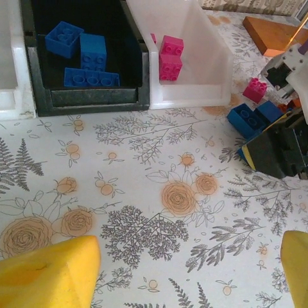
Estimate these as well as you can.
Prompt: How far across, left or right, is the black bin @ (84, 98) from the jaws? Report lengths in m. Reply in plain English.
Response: Probably 0.111 metres to the left.

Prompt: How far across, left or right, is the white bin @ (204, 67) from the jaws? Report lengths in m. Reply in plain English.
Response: Probably 0.026 metres to the right.

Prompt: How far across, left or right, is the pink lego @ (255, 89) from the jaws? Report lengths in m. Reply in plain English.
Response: Probably 0.113 metres to the right.

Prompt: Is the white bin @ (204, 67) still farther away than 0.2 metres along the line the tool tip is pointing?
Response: Yes

